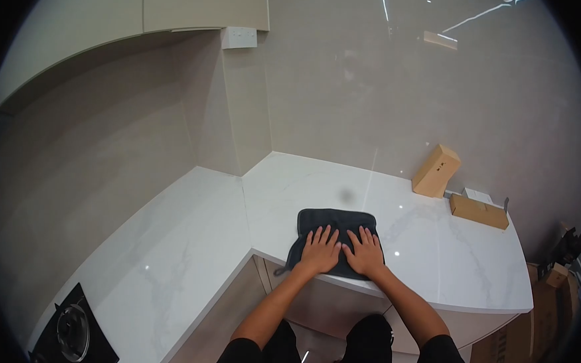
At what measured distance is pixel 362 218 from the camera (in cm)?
66.2

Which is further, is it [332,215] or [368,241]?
[332,215]

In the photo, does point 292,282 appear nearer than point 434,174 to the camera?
Yes

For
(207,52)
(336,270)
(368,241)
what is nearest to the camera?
(336,270)

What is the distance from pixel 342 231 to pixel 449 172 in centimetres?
51.8

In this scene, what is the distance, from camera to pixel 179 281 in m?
0.465

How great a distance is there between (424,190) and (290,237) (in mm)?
600

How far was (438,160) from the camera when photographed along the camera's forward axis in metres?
0.648

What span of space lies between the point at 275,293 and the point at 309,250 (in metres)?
0.175

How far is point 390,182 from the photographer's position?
0.828 metres

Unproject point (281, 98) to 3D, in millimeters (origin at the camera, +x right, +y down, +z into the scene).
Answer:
(-48, -460, 1067)

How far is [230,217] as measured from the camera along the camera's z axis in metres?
0.704

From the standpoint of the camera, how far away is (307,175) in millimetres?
897

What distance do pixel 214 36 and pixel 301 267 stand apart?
82.0cm

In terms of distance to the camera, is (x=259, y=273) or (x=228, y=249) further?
(x=259, y=273)

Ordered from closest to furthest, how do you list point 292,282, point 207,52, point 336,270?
point 292,282
point 336,270
point 207,52

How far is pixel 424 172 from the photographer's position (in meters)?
0.725

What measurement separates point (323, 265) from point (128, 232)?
0.747 meters

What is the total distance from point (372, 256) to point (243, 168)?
65.0 centimetres

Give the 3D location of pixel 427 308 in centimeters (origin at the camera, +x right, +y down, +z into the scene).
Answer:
(29.4, 27.0, 30.0)

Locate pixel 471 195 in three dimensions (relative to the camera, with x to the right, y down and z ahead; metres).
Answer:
(0.812, 0.055, 0.642)

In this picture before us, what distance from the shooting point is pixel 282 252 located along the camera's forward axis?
566mm

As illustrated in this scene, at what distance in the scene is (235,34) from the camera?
58.9 cm
